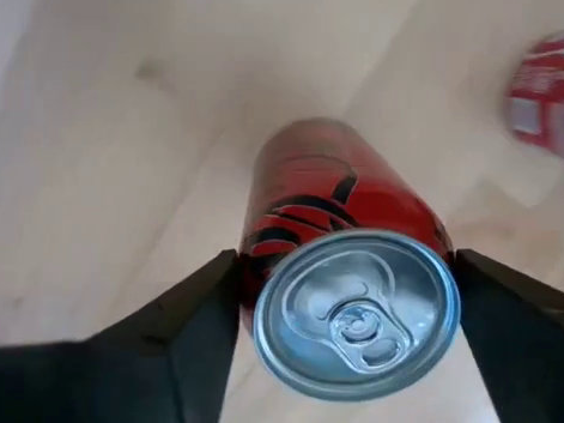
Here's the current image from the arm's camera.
Question: Next, the distance between the red can at [340, 253] and the surface at [479, 351]. A rough figure will do.
Answer: 4 centimetres

Question: how far between the surface at [218, 201] and the surface at [32, 192]
a: 9 centimetres
b: 20 centimetres
c: 14 centimetres
d: 6 centimetres
Answer: a

Question: Is the red can at [340, 253] located more distant from the camera compared to the surface at [47, 115]?
a: Yes
b: No
Answer: b

Question: If I'm looking through this camera, how far away is the surface at [127, 186]?
a: 21 centimetres
b: 13 centimetres
c: 8 centimetres
d: 34 centimetres
Answer: a

Question: Which sits further from the lens, the surface at [557, 324] or the surface at [32, 192]?
a: the surface at [557, 324]
b: the surface at [32, 192]
Answer: b

